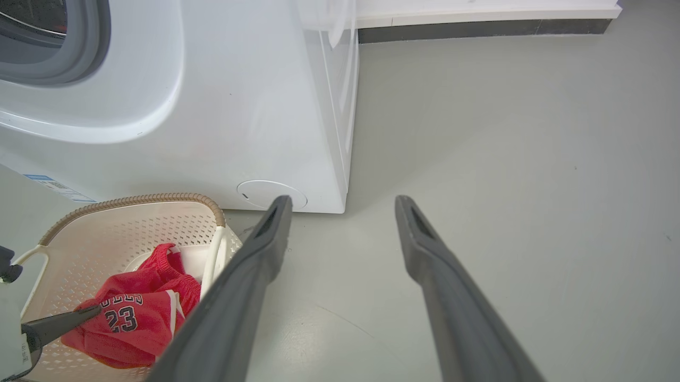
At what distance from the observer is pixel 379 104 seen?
0.65 meters

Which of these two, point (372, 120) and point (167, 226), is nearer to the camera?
point (167, 226)

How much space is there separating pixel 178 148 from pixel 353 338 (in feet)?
1.21

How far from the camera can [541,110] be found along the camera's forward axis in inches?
22.50

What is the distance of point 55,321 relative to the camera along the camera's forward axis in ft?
0.91

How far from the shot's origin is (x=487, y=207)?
0.47 metres

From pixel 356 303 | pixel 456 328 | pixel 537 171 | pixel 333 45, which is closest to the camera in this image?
pixel 456 328

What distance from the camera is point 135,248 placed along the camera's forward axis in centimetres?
47.9

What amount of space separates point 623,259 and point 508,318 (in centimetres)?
22.0

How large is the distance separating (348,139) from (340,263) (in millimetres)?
230

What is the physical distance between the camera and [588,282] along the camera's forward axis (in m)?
0.39

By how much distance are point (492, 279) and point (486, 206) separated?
13.2 centimetres

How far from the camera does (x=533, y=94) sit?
598 millimetres

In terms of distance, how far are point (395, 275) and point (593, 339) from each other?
0.952 feet

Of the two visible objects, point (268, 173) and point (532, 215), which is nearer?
point (268, 173)

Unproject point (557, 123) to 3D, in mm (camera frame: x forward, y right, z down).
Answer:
(547, 470, -139)

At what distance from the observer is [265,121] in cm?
27.8

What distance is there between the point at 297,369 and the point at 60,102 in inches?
18.88

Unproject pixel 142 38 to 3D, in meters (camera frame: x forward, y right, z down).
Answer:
(0.229, -0.178, -0.135)

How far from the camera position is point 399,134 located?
59.1 cm

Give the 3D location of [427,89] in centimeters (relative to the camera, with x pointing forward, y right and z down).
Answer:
(65.6, 22.5, -24.9)

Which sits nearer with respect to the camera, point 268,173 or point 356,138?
point 268,173

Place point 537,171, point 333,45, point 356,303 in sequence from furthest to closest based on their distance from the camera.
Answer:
point 537,171 → point 356,303 → point 333,45
